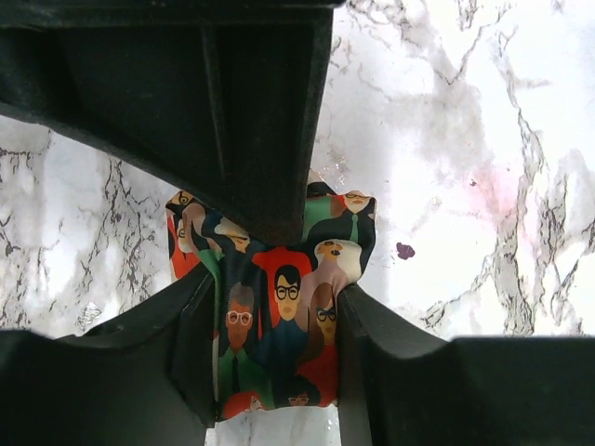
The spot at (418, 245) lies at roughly 0.17 m from the camera.
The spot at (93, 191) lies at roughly 0.16 m from the camera.
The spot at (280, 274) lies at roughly 0.11 m from the camera.
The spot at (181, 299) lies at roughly 0.09 m from the camera.
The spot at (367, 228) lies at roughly 0.11 m from the camera.
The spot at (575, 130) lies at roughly 0.19 m from the camera.
